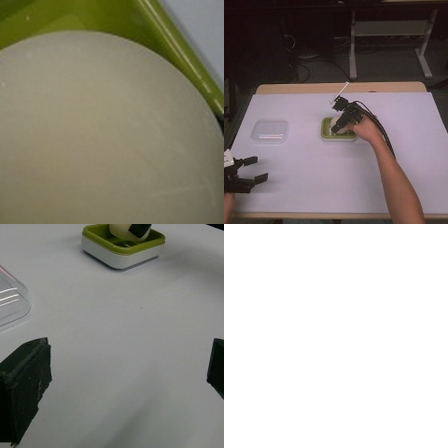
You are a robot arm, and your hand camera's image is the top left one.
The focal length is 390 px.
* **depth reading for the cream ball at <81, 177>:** 7.5 centimetres
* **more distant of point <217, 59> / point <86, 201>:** Point <217, 59>
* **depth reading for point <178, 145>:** 8.1 centimetres
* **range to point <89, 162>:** 7.5 centimetres
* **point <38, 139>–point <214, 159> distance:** 3.7 centimetres
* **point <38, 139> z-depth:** 7.4 centimetres
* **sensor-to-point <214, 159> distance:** 8.5 centimetres
